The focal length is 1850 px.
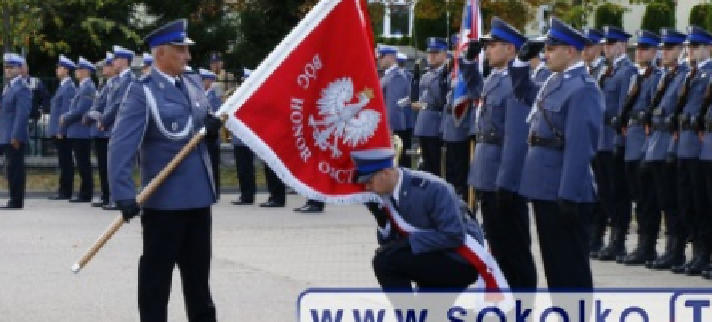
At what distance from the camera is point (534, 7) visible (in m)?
34.0

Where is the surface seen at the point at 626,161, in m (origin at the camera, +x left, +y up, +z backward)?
(-2.39, 0.00, -16.39)

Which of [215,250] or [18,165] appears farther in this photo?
[18,165]

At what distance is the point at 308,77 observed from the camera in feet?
34.8

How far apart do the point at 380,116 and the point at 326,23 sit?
63 cm

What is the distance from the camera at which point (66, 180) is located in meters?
24.6

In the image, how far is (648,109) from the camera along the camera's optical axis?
15911 millimetres

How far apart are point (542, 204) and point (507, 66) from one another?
4.39 ft

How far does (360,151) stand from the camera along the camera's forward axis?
1039cm

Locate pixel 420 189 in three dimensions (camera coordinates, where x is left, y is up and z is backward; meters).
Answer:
(-0.36, -0.16, -10.35)

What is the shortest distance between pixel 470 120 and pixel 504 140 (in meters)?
7.05

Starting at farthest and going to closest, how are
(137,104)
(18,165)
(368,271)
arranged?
(18,165)
(368,271)
(137,104)

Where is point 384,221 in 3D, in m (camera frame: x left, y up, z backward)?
(-0.16, -0.35, -10.70)

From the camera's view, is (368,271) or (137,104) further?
(368,271)

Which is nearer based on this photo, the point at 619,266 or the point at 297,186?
the point at 297,186

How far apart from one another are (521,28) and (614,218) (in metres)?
19.1

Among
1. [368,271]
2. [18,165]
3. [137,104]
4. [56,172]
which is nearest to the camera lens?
[137,104]

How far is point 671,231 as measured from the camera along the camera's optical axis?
621 inches

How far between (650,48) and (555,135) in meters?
6.04

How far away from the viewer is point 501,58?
11579mm

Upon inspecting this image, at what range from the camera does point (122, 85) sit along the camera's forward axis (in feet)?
69.7

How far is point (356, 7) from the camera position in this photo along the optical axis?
10720 mm

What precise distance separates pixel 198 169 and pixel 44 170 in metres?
18.4
